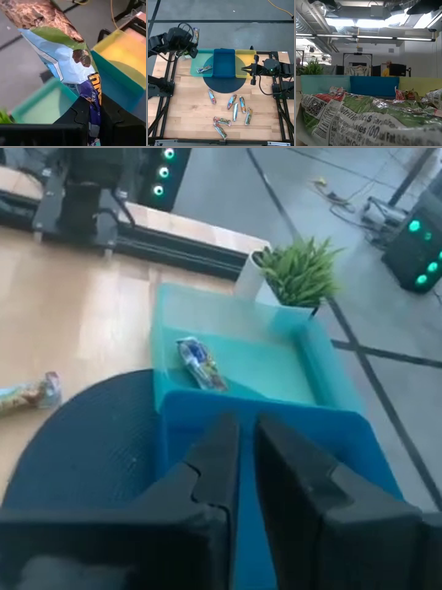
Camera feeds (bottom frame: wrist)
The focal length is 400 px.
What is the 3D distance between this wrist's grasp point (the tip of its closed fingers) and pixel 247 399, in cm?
33.2

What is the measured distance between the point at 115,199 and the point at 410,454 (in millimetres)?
2024

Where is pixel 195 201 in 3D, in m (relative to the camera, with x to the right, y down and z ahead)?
(-0.223, -1.452, 3.399)

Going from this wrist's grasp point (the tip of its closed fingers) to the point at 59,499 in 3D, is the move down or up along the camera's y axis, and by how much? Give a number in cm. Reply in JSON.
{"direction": "down", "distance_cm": 10.3}

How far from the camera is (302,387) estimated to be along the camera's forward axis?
610 millimetres

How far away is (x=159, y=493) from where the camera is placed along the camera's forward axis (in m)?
0.063

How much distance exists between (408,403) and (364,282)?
1.472m

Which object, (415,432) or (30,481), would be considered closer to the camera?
(30,481)

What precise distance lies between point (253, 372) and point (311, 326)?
129mm

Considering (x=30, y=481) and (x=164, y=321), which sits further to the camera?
(x=164, y=321)

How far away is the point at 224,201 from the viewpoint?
3.637m

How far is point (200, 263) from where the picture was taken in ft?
2.352

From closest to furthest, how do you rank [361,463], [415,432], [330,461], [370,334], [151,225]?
[330,461]
[361,463]
[151,225]
[415,432]
[370,334]

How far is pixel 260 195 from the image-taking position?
4149mm

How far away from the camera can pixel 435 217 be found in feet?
12.455

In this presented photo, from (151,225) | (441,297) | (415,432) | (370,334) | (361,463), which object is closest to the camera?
(361,463)

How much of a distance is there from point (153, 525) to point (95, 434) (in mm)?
408

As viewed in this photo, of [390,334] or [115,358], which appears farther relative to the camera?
[390,334]

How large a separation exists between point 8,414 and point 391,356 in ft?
9.088

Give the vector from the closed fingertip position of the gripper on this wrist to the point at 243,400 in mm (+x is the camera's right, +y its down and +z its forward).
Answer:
(18, 17, 330)

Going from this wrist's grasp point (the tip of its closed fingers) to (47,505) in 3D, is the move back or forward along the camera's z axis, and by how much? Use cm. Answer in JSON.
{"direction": "forward", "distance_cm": 24.2}

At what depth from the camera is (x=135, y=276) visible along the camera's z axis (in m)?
0.649

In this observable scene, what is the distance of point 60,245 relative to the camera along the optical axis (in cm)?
62.9

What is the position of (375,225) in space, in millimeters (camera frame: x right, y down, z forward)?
(1905, -1793, 4950)

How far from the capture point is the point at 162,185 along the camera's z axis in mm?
2634

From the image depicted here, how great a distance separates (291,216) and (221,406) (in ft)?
13.157

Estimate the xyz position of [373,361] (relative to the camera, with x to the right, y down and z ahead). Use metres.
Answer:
(1.002, -0.046, 2.640)
